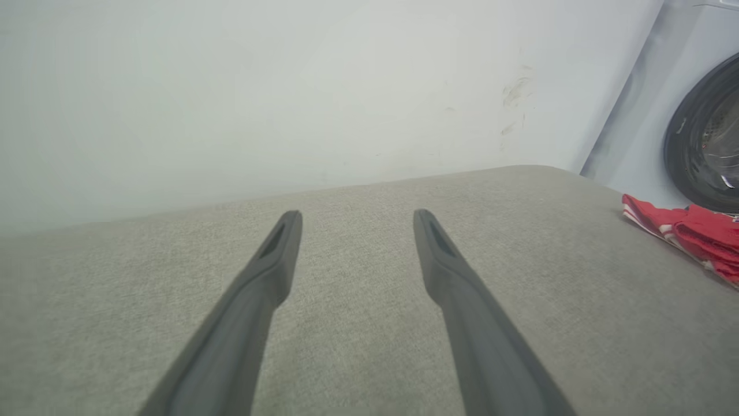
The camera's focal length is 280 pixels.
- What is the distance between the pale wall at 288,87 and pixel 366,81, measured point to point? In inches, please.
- Approx. 5.2 inches
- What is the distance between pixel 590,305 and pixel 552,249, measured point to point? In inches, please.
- Approx. 2.9 inches
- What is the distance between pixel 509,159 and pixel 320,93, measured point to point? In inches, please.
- Approx. 22.4 inches
